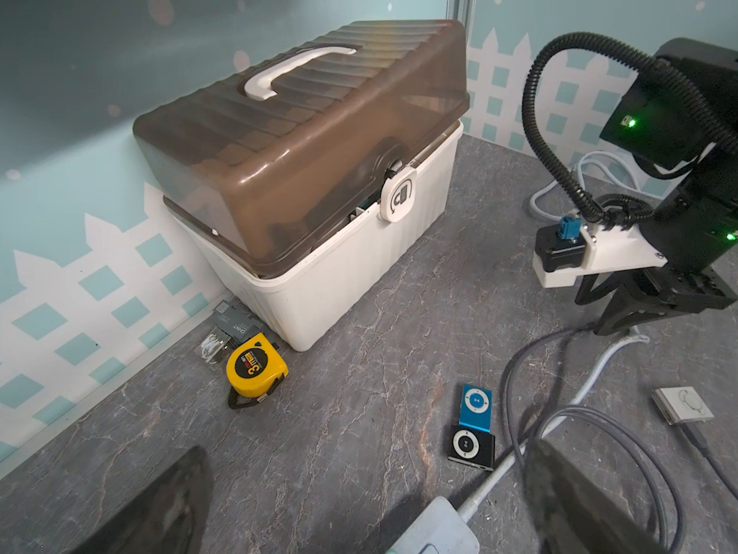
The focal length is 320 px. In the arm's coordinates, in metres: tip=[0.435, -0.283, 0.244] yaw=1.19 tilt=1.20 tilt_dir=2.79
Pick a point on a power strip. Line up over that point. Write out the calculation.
Power strip: pixel (432, 547)
Where the gripper would land: (387, 548)
Gap right in the picture ≈ 0.035 m
Gap up in the picture ≈ -0.002 m
Picture right, in the arm's axes = (cos(yaw), sin(yaw)) = (cos(1.19), sin(1.19)) = (0.372, 0.928)
Picture up, in the arm's axes = (-sin(yaw), cos(yaw)) = (-0.928, 0.372)
Move = gap right × picture right + gap up × picture up = 0.035 × (0.372, 0.928) + (-0.002) × (-0.928, 0.372) = (0.015, 0.032) m
Target = tip + move = (0.435, -0.283) + (0.015, 0.032) = (0.450, -0.251) m
Distance to move = √(0.015² + 0.032²) = 0.035 m
Lined up before moving (within 0.02 m)? 0.035 ≥ 0.02, so no
